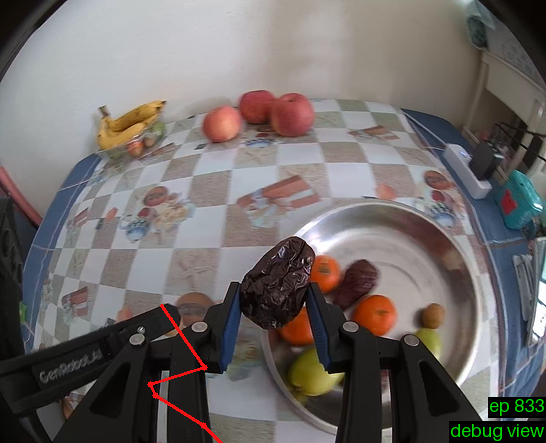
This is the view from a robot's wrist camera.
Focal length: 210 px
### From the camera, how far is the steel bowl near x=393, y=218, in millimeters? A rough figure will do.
202 millimeters

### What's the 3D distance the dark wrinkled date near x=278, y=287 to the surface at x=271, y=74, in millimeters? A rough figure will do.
452 millimeters

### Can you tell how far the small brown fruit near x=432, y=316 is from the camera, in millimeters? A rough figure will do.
144 millimeters

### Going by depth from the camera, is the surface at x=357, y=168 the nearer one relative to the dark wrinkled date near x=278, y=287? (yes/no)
No

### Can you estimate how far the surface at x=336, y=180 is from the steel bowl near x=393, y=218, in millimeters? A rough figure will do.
88 millimeters

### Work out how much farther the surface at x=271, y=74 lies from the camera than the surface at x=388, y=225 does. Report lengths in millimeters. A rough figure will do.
151 millimeters

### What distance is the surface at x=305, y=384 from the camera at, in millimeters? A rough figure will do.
122 millimeters

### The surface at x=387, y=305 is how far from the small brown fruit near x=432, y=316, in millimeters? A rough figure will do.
60 millimeters

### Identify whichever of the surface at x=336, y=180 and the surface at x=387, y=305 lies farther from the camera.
The surface at x=336, y=180

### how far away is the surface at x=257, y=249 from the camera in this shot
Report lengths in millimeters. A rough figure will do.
226 millimeters

